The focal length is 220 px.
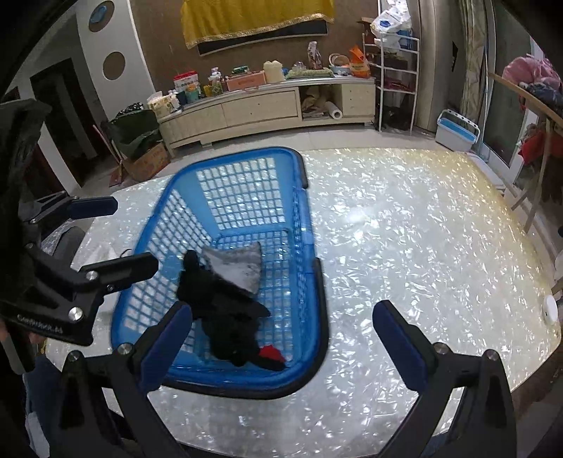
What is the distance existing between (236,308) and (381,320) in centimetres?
16.8

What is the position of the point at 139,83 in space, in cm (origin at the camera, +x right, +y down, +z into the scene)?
(-131.4, -143.1, 124.7)

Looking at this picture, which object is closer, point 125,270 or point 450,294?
point 125,270

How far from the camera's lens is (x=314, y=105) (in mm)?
1492

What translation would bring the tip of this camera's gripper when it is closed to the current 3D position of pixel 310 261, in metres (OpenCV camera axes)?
(0.019, -0.020, 0.029)

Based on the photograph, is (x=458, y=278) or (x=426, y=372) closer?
(x=426, y=372)

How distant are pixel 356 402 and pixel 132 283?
0.242 meters

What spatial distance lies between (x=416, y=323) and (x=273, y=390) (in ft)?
0.724

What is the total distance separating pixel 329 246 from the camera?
0.319m

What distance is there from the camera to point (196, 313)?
20.8 cm

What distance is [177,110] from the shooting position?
1268 mm

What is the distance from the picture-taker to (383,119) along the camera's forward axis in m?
1.387

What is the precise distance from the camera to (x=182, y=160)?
1.514 m

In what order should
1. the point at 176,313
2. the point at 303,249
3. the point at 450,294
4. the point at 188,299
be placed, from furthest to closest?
the point at 450,294 > the point at 188,299 > the point at 303,249 > the point at 176,313

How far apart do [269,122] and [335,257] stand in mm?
1460

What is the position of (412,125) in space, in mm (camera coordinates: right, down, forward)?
(1048, -926, 1333)

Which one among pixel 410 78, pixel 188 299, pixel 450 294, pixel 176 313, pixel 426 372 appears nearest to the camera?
pixel 426 372

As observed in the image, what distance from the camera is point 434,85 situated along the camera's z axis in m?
1.009

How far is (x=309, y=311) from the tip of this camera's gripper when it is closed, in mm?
21

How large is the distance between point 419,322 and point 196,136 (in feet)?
5.844

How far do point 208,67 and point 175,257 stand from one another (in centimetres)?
183.7

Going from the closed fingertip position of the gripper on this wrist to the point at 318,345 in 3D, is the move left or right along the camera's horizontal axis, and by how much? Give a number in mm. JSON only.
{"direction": "right", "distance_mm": 21}

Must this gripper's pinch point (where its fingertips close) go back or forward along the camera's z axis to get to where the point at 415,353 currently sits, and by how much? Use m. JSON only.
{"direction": "back", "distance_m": 0.067}

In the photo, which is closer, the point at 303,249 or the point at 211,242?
the point at 303,249

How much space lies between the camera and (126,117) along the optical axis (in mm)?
1038

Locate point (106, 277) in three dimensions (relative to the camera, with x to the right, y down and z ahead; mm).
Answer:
(-99, 21, 90)

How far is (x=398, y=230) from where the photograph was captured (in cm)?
32.4
